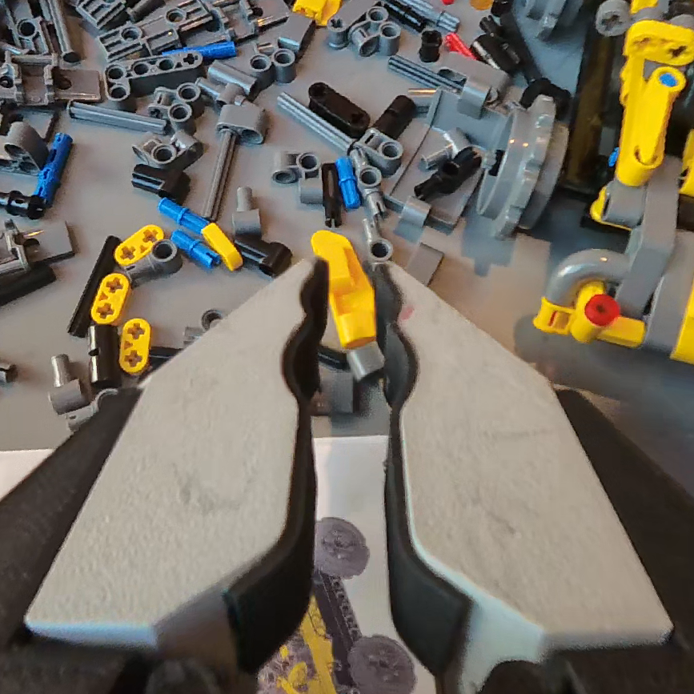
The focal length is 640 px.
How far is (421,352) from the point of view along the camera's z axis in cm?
10.2

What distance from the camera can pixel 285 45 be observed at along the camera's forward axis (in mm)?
212

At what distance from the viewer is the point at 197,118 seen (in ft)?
0.677

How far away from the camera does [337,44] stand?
216 millimetres

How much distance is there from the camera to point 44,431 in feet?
0.563

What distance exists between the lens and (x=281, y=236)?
0.635 ft

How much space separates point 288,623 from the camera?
76 mm

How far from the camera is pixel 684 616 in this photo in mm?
66

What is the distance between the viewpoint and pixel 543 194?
168 millimetres
